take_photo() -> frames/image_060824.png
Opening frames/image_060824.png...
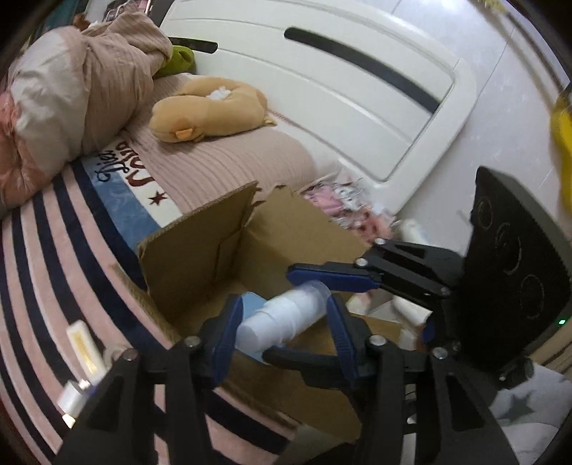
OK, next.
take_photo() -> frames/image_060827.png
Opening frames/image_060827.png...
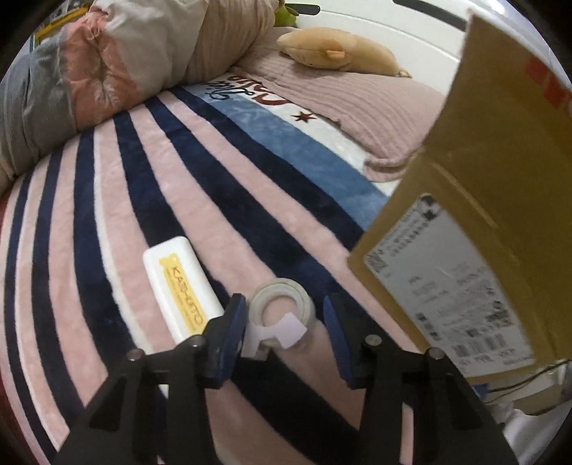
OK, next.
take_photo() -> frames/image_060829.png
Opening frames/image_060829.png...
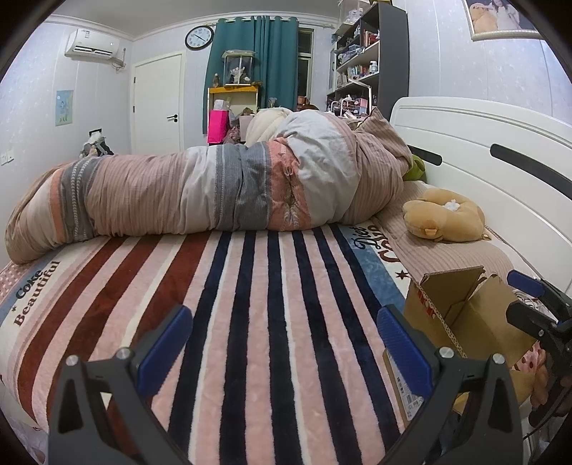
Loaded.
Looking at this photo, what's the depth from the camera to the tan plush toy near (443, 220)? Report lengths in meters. 0.467
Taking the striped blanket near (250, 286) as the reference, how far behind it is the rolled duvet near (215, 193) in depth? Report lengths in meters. 0.094
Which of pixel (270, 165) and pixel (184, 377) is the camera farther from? pixel (270, 165)
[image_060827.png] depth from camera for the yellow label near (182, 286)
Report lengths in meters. 0.117
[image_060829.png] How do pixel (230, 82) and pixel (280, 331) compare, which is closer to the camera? pixel (280, 331)
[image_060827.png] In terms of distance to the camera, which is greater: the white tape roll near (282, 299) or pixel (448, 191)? white tape roll near (282, 299)
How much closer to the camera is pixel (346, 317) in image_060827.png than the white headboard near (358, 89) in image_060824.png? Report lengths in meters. 0.397
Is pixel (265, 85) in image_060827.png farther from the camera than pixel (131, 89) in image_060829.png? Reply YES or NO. NO
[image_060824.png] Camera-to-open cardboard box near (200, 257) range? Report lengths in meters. 0.216
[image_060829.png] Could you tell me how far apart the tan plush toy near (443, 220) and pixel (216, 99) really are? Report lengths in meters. 2.818
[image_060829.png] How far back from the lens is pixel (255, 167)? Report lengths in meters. 0.573
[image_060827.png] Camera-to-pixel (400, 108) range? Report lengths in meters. 0.228
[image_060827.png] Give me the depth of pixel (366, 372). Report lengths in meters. 0.063
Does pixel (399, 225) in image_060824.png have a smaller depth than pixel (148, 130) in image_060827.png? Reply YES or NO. NO
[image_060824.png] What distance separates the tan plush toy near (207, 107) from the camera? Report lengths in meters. 0.369
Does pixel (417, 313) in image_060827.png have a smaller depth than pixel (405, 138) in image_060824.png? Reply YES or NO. YES
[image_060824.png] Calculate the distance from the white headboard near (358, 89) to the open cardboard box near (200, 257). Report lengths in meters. 0.605
